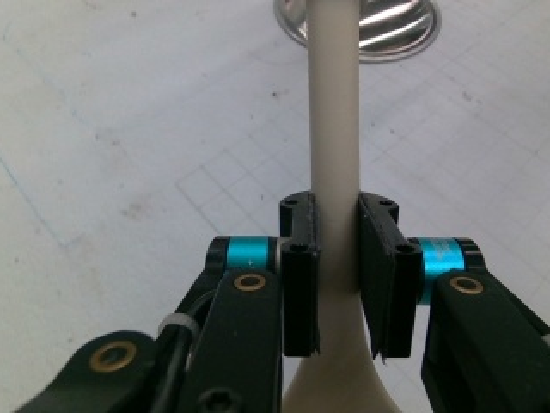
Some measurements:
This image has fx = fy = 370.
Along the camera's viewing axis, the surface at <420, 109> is 11 in out.
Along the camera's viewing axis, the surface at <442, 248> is 3 in out.
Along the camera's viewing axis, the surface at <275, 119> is 10 in out.
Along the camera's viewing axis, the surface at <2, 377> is 7 in out.
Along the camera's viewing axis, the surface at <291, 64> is 12 in out.
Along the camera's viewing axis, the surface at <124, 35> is 12 in out.
